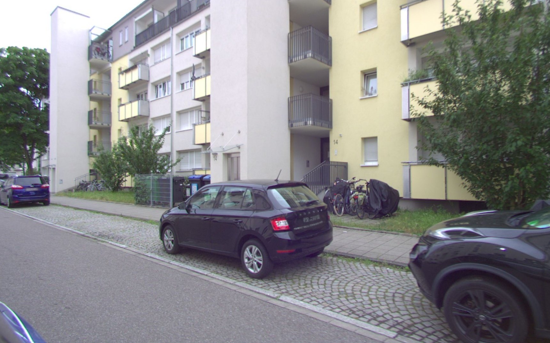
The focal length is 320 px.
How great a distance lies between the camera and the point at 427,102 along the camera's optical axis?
9147mm

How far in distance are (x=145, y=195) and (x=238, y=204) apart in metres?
11.2

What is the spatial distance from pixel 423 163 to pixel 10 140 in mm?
43300

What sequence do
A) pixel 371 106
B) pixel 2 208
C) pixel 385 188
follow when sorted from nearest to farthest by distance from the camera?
pixel 385 188, pixel 371 106, pixel 2 208

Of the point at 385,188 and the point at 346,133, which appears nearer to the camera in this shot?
the point at 385,188

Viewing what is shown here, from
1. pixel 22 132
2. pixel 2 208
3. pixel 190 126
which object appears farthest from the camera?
pixel 22 132

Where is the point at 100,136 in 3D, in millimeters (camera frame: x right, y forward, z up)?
(-17445, 32051, 3429)

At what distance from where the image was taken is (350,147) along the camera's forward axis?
13.7 metres

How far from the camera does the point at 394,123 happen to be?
490 inches

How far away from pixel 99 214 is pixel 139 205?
96.5 inches

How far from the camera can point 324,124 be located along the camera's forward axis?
45.2ft

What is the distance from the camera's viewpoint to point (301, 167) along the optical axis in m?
16.2

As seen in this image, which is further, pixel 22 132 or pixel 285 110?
pixel 22 132

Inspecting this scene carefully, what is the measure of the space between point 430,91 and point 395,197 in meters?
3.25

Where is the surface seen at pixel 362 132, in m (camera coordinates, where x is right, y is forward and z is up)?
(3.66, 13.34, 1.59)

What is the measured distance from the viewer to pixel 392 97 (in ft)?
41.0

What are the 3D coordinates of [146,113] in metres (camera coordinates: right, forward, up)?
(-10.20, 25.44, 4.51)

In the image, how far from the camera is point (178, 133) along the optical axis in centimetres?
2259

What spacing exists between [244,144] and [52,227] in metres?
6.71

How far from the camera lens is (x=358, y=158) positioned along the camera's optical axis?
44.1ft

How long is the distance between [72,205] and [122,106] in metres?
12.6

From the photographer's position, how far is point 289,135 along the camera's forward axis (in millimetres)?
13950
